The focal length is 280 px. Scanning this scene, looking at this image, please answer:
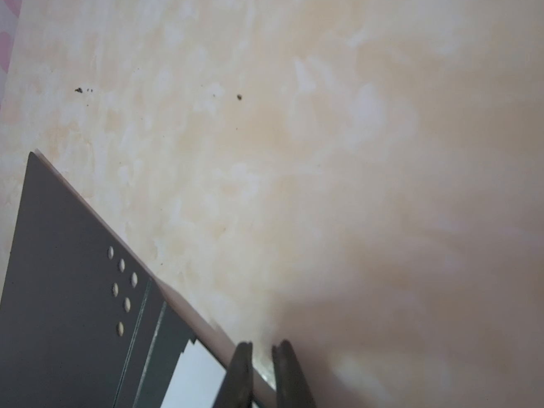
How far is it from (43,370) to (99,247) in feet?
0.405

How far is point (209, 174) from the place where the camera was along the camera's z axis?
12.6 cm

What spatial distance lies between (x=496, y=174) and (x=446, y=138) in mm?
14

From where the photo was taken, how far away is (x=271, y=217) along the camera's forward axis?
10.6 cm

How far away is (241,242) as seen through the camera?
11.3 centimetres

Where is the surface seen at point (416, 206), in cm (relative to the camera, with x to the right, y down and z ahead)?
(4.0, 0.1, 7.9)

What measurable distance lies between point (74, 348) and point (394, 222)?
21.9 centimetres

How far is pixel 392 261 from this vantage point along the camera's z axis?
0.081 metres

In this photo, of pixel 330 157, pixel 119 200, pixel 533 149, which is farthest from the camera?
pixel 119 200

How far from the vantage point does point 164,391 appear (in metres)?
0.130

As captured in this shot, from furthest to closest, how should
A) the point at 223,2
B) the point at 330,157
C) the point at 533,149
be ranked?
the point at 223,2 > the point at 330,157 > the point at 533,149

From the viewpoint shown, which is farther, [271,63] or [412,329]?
[271,63]

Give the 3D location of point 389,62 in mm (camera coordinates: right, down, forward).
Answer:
(35, -40, 85)

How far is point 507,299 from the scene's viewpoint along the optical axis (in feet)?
0.220

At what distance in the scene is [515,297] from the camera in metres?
0.066

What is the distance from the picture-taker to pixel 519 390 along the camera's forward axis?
6.5 cm

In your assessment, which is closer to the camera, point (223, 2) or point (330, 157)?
point (330, 157)

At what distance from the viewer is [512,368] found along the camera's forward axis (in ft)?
0.217

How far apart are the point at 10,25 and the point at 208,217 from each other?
20.78 inches

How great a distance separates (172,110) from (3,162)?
34.2 cm

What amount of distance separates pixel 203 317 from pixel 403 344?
0.080 metres

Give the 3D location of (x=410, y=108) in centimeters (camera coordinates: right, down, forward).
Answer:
(4.0, -2.6, 8.1)

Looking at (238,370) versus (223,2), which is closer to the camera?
(238,370)
